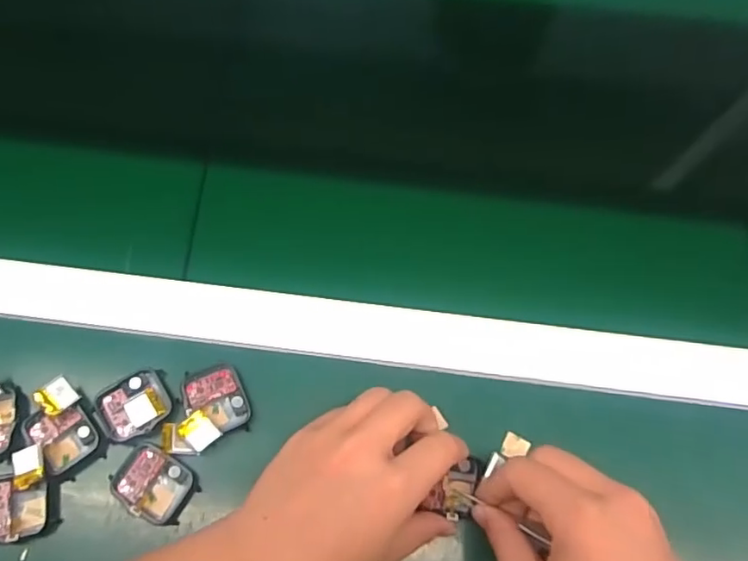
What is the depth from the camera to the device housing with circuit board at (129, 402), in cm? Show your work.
Edge pixels: (100, 423), (167, 390)
Physical size across the view ≈ 4.7 cm
Size in the image = √((167 − 100)² + (423 − 390)²) = 75 px
Focal length ≈ 570 px
Distance = focal length × physical size / size in the image = 570 × 4.7 / 75 = 35.7 cm
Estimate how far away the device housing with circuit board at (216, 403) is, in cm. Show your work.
Edge pixels: (204, 369), (226, 434)
Physical size across the view ≈ 4.3 cm
Size in the image = √((226 − 204)² + (434 − 369)²) = 69 px
Distance = focal length × physical size / size in the image = 570 × 4.3 / 69 = 35.5 cm
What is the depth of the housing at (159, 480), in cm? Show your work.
Edge pixels: (120, 466), (185, 506)
Physical size across the view ≈ 4.6 cm
Size in the image = √((185 − 120)² + (506 − 466)²) = 76 px
Distance = focal length × physical size / size in the image = 570 × 4.6 / 76 = 34.5 cm
